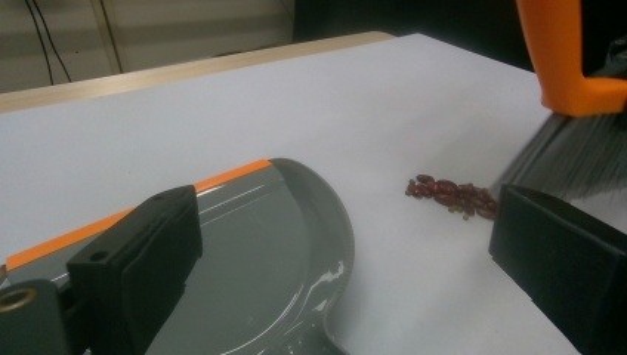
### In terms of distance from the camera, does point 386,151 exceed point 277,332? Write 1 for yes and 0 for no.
1

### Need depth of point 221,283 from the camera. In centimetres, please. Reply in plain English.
Looking through the camera, point 221,283 is about 18.5 cm away.

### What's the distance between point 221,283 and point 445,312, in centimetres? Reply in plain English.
Point 221,283 and point 445,312 sit about 13.2 cm from each other.

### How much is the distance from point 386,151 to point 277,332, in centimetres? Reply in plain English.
The real-world distance between point 386,151 and point 277,332 is approximately 20.2 cm.

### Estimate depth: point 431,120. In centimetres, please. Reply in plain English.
Looking through the camera, point 431,120 is about 37.6 cm away.

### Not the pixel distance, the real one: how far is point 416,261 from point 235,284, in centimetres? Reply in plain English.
The real-world distance between point 416,261 and point 235,284 is approximately 11.7 cm.

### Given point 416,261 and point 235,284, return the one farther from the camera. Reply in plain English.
In this photo, of point 416,261 and point 235,284, the more distant one is point 416,261.

